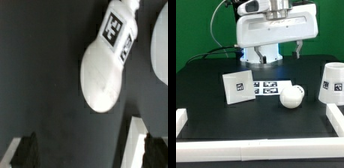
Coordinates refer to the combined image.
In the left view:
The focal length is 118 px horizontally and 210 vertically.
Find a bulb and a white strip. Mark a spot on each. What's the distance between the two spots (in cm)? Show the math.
Bulb: at (105, 67), depth ≈ 15.0 cm
White strip: at (137, 139), depth ≈ 21.8 cm
Difference in the image plane ≈ 9.9 cm
Depth difference = 21.8 − 15.0 = 6.8 cm
Total distance = √(difference in the image plane² + depth difference²) = √(9.9² + 6.8²) = 12.0 cm
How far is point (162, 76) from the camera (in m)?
0.20
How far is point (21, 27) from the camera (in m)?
0.18
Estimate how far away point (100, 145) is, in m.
0.25
